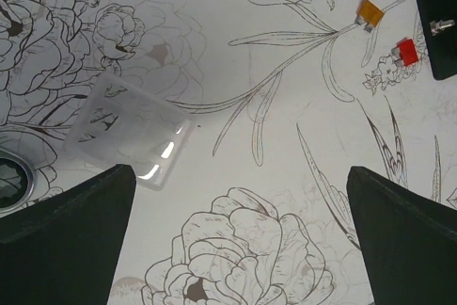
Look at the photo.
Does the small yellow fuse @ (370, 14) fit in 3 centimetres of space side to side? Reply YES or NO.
YES
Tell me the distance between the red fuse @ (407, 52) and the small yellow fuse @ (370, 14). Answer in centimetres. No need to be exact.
4 centimetres
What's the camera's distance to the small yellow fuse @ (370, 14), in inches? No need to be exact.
11 inches
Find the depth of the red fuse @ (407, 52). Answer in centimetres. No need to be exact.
29 centimetres
